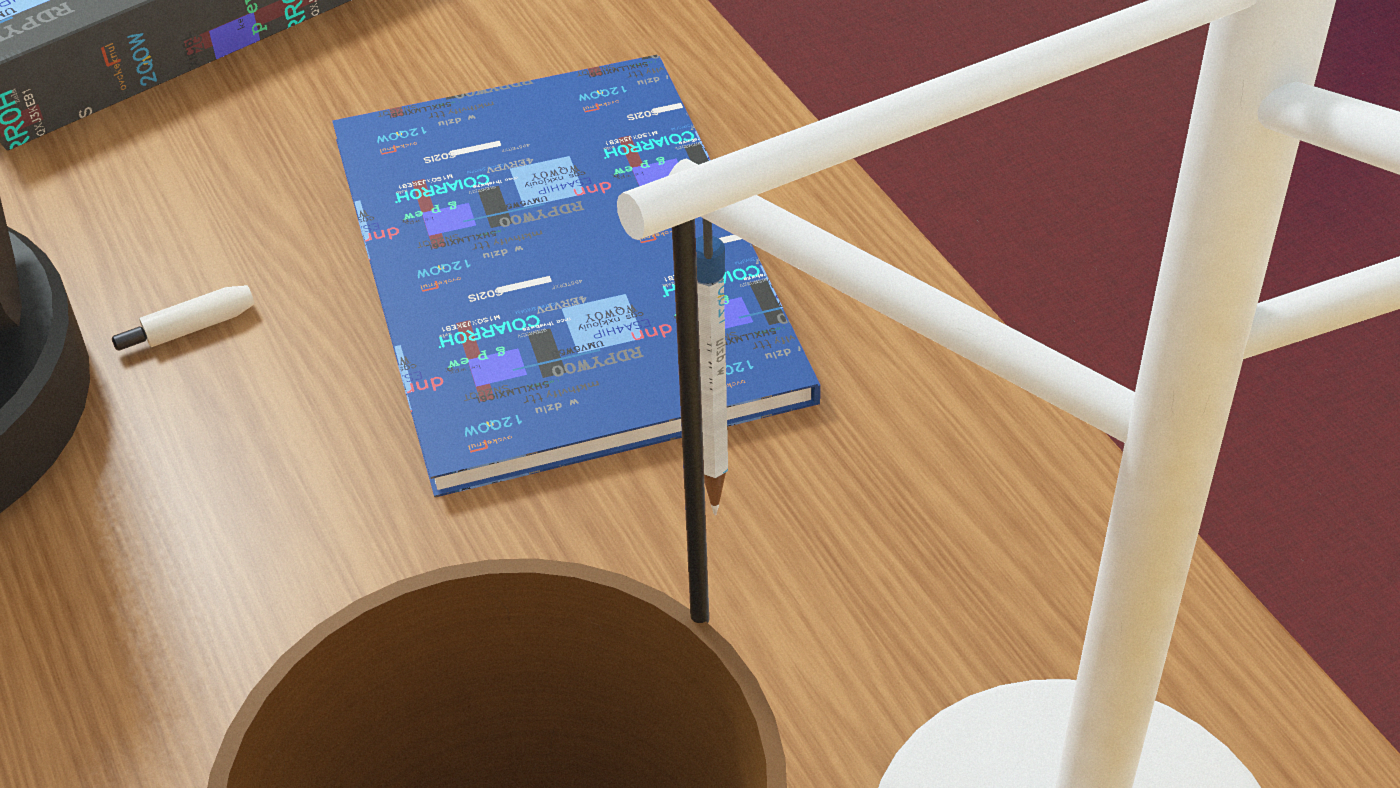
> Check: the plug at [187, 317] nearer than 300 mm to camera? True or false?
false
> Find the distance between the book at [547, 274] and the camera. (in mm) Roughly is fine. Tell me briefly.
In camera coordinates, the book at [547, 274] has a depth of 654 mm.
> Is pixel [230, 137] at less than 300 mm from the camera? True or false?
false
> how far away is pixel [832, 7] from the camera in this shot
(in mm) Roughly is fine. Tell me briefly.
Along the camera's viewing axis, pixel [832, 7] is 2381 mm out.
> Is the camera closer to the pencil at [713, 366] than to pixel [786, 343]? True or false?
true
